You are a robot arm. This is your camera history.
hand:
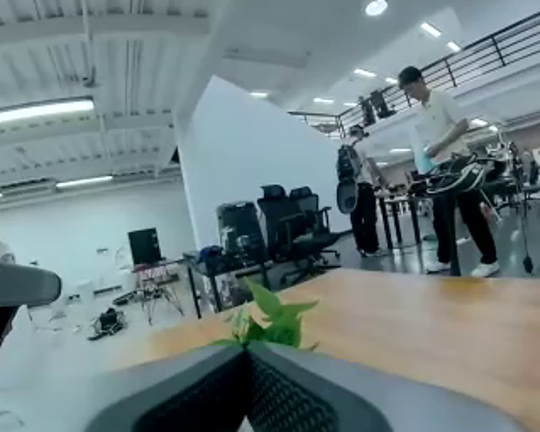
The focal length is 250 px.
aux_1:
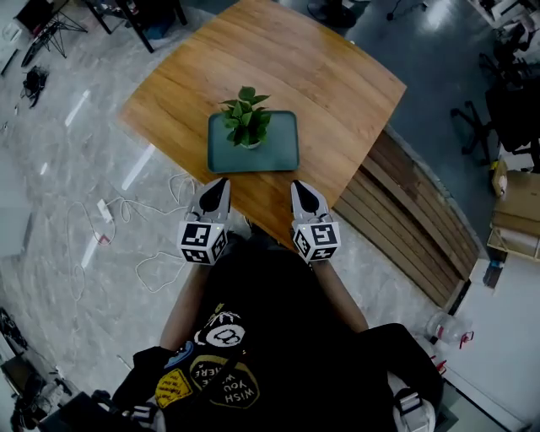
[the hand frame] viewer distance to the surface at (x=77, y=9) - 1.30 m.
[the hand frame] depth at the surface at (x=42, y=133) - 2.58 m.
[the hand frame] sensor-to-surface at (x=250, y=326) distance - 0.35 m.
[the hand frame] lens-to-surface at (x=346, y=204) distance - 3.18 m.
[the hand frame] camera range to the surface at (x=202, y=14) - 1.83 m.
